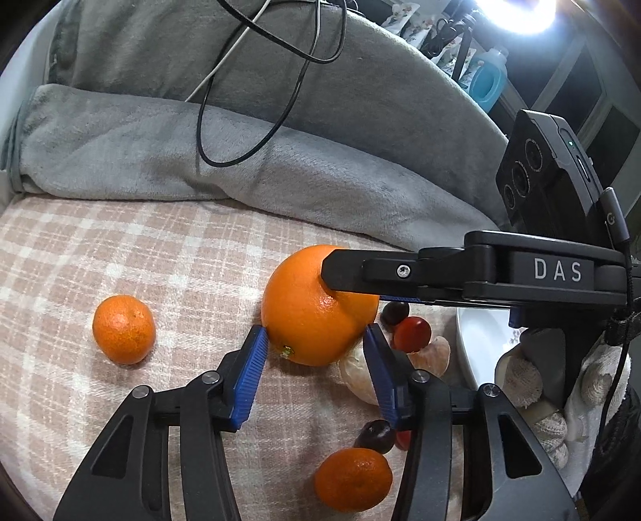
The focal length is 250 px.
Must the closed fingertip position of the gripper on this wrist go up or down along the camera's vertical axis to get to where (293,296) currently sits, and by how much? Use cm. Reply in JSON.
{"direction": "up", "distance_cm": 2.1}

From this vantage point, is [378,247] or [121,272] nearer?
[121,272]

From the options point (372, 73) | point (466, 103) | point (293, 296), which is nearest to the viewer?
point (293, 296)

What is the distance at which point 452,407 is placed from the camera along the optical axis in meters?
0.063

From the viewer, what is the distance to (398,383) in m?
0.074

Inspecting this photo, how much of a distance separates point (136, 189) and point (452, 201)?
0.348 m

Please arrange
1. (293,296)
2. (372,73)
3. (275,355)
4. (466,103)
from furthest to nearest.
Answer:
1. (466,103)
2. (372,73)
3. (275,355)
4. (293,296)

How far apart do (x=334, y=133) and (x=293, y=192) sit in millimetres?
78

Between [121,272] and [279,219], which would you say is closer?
[121,272]

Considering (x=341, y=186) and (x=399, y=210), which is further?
(x=399, y=210)

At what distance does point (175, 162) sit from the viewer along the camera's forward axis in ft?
0.518

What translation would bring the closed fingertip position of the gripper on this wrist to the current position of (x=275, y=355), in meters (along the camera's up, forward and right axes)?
(-0.020, 0.013, -0.024)

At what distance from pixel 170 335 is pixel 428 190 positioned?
0.946 feet

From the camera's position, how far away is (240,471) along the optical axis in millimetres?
90

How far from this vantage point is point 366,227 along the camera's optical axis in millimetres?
246

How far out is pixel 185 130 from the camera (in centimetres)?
15.5

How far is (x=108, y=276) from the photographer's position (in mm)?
118

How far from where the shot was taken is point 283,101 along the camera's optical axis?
184 mm

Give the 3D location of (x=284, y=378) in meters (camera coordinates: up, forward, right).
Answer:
(-0.067, 0.136, -0.018)

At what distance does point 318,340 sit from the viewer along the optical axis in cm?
11.1

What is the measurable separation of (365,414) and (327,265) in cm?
10.9

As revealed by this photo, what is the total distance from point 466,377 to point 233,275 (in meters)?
0.213

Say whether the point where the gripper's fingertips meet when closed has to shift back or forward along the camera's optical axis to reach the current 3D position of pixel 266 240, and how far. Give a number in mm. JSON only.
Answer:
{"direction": "forward", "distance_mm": 65}

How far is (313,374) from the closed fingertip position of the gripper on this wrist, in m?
0.037

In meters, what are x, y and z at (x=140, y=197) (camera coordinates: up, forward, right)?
(0.056, 0.158, -0.142)

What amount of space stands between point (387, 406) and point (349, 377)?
66mm

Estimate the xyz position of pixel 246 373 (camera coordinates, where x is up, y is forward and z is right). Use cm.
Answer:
(-3.9, 8.3, -2.5)
